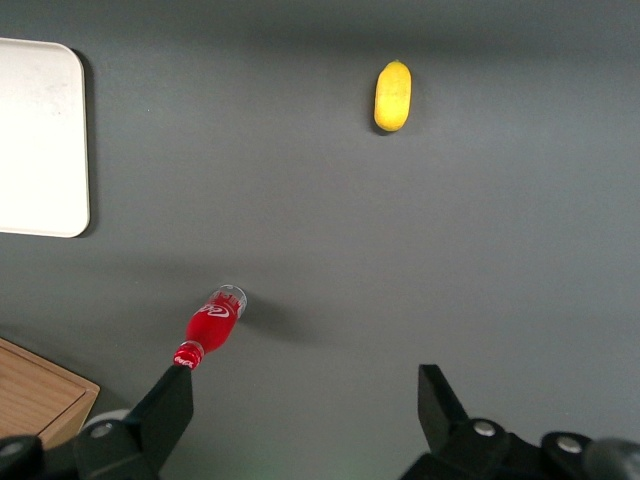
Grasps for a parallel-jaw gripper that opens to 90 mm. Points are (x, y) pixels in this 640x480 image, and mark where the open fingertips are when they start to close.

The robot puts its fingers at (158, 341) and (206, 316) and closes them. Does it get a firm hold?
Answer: No

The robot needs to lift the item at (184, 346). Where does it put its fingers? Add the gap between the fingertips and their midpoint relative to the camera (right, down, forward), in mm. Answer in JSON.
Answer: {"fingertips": [[170, 329], [224, 351]], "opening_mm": 67, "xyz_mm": [-148, 117, 446]}

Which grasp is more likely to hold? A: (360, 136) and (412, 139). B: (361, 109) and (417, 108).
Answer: B

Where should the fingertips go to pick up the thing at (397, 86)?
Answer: [[367, 96], [413, 98]]

